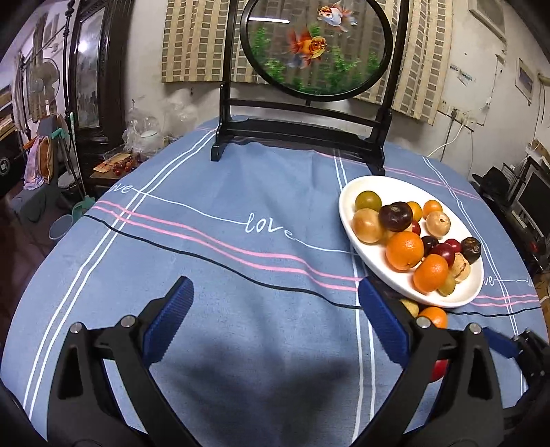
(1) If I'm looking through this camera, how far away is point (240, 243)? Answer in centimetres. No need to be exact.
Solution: 23 cm from the camera.
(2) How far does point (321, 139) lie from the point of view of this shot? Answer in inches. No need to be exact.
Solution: Approximately 17 in.
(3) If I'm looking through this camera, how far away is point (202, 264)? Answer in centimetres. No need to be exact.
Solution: It's about 20 cm away.
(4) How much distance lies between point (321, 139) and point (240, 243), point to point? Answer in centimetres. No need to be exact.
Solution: About 31 cm.
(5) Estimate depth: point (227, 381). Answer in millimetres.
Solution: Estimated at 122 mm.
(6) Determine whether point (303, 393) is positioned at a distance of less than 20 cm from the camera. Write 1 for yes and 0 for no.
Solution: 1
